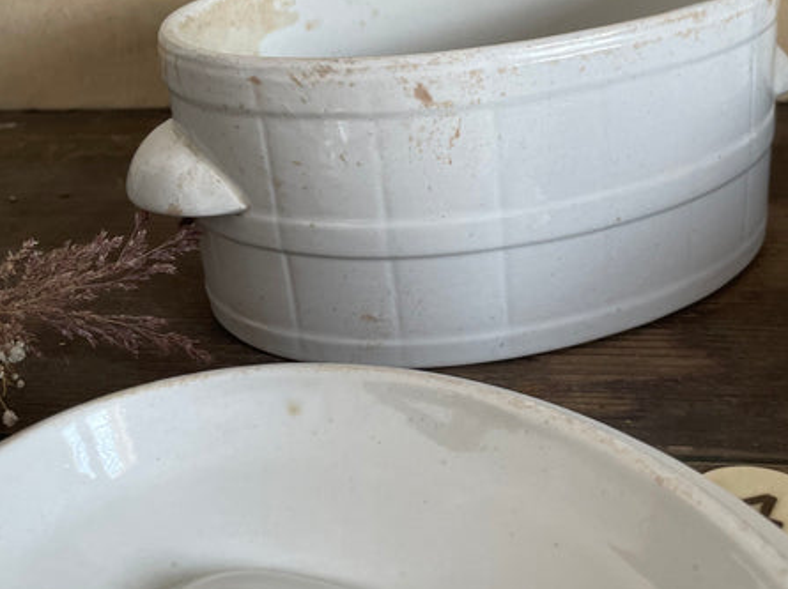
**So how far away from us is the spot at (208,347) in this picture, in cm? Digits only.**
57.6

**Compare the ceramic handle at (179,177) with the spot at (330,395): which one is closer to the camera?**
spot at (330,395)

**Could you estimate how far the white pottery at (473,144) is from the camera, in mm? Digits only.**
523

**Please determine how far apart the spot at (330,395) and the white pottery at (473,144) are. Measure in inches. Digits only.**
5.2

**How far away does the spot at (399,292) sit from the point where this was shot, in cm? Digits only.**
54.2

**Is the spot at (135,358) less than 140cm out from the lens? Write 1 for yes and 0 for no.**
1

